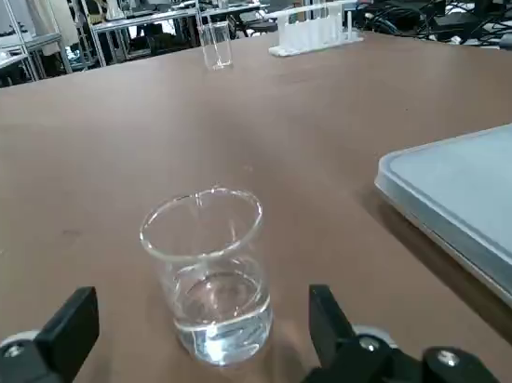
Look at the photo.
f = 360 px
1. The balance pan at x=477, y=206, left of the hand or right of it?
right
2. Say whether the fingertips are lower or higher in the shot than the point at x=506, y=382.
higher
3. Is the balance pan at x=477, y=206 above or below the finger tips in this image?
above
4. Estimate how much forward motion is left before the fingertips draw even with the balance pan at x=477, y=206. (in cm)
5
